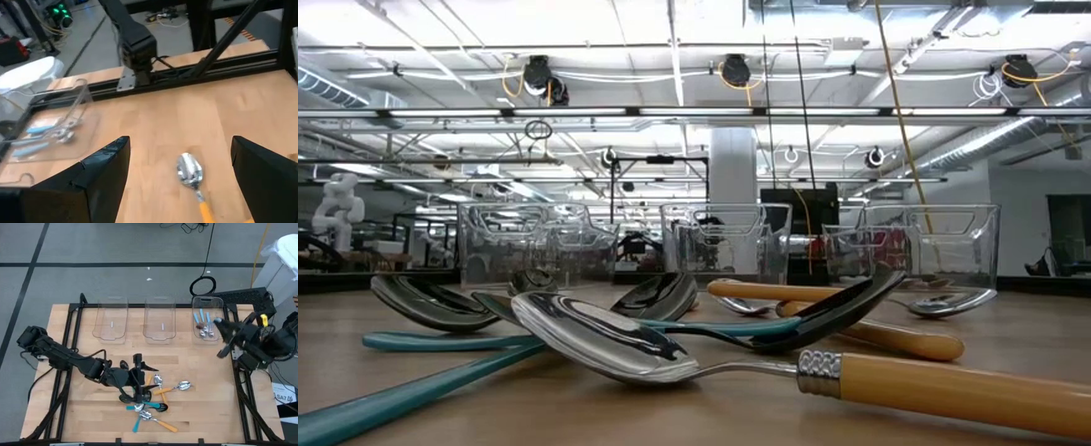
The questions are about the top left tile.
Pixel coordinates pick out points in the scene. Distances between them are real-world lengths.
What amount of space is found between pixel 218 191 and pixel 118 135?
0.251m

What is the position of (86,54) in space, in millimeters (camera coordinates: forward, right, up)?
(3166, -924, 852)

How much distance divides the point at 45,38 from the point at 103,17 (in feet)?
5.102

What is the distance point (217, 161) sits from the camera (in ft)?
1.199

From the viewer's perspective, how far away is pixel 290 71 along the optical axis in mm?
486

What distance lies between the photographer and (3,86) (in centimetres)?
151.4

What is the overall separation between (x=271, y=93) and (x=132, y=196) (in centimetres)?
37.0

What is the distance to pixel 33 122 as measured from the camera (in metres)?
0.618

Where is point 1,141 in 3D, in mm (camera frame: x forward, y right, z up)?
(547, -376, -76)

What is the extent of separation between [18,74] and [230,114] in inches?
65.27

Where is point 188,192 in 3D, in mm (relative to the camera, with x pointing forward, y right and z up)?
(339, 65, -133)

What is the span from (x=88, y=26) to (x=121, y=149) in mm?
4682

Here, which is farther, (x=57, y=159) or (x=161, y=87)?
(x=161, y=87)

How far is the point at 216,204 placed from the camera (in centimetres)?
31.1

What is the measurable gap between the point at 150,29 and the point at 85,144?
122.57 inches

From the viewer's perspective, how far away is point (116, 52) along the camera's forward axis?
2967 millimetres

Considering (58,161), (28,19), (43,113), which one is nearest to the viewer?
(58,161)

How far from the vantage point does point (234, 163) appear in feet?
0.332

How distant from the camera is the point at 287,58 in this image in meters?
0.477

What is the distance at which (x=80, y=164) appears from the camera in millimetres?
74

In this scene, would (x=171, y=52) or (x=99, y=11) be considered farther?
(x=99, y=11)

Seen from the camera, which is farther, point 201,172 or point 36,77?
point 36,77

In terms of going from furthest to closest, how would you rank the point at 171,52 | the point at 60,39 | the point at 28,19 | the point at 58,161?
the point at 60,39, the point at 28,19, the point at 171,52, the point at 58,161
